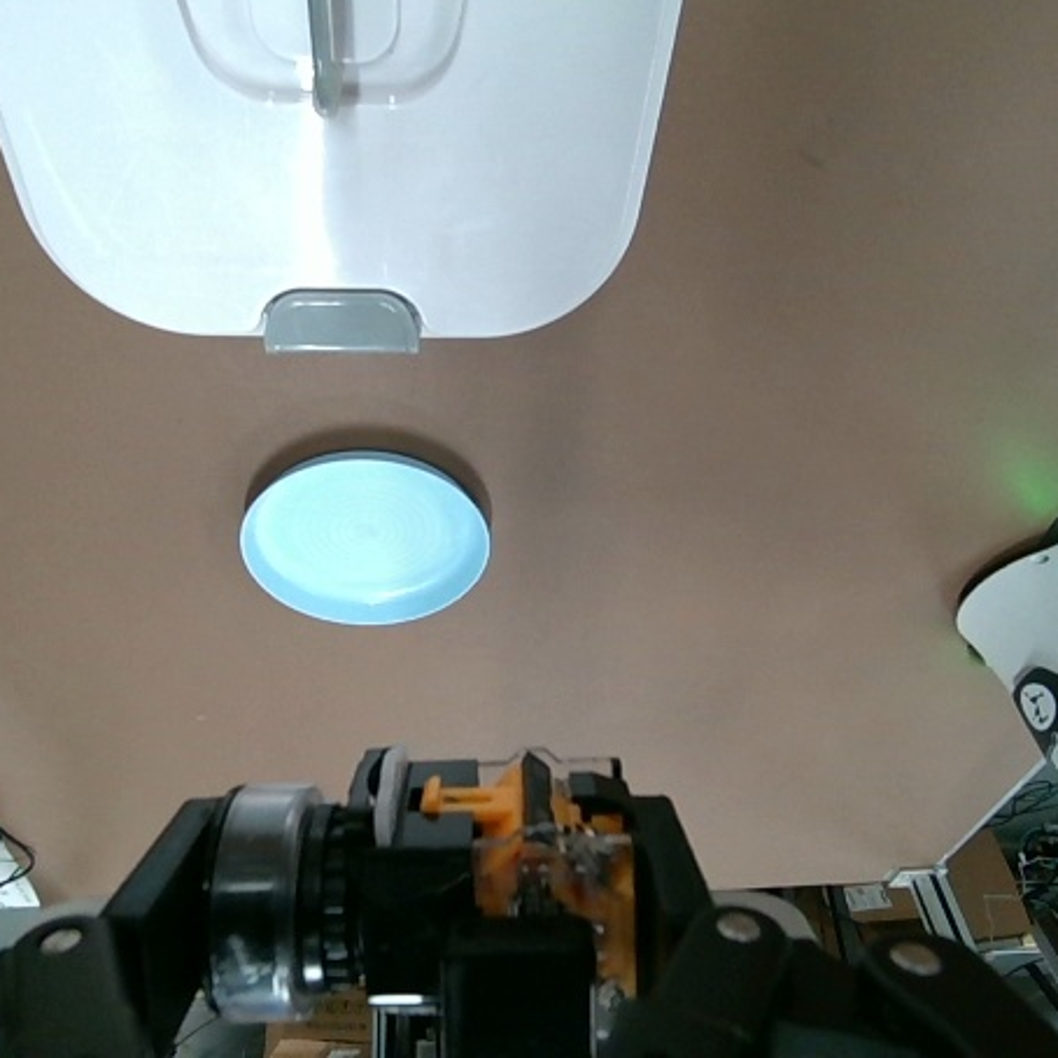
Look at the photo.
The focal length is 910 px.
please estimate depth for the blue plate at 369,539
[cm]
In this image, the depth of the blue plate at 369,539 is roughly 69.3 cm.

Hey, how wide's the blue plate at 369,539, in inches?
The real-world width of the blue plate at 369,539 is close to 7.3 in.

